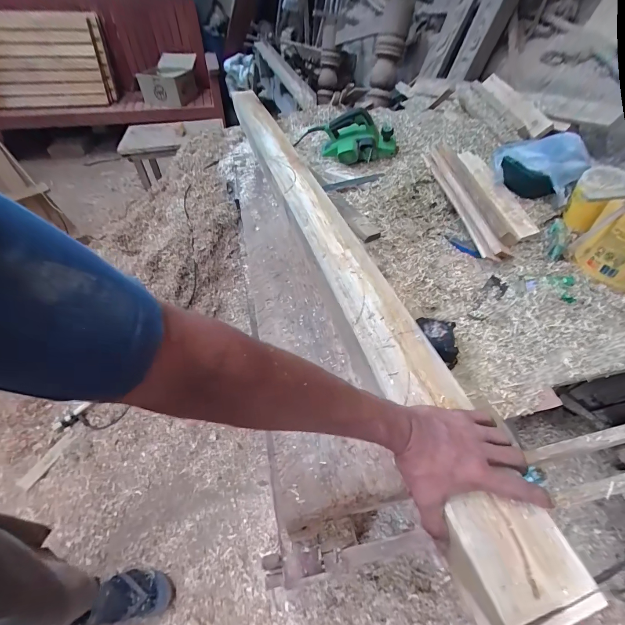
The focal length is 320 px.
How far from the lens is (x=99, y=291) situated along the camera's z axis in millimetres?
182

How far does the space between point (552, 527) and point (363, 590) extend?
0.570 metres

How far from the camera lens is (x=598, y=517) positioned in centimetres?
78.0

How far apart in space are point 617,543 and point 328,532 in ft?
2.683

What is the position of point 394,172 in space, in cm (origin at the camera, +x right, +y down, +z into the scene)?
(25.4, -43.8, 98.6)

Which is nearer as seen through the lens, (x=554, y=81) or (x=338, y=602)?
(x=338, y=602)

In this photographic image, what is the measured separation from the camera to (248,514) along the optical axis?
3.499ft

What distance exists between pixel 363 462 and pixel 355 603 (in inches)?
20.28

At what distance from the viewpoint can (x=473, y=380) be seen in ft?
1.805

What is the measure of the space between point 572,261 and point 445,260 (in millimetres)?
268

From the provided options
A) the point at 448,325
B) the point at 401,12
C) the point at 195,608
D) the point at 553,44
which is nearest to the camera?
the point at 448,325

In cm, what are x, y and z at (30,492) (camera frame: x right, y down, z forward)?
(-100.3, 63.9, 112.6)

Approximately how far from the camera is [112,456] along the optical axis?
47.70 inches

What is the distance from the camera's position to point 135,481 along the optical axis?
45.38 inches

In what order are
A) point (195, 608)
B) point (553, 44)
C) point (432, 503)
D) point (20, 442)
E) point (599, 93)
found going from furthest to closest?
1. point (20, 442)
2. point (553, 44)
3. point (599, 93)
4. point (195, 608)
5. point (432, 503)

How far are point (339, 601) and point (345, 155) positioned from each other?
4.176 feet

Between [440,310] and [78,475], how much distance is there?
1373mm

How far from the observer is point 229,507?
1.087 meters

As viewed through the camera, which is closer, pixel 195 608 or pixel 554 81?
pixel 195 608

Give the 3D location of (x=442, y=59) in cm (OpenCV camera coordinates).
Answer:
(61.1, -119.3, 148.9)

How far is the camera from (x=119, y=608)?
34.85 inches

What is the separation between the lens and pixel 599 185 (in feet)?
2.283

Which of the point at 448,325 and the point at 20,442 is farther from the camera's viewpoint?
the point at 20,442
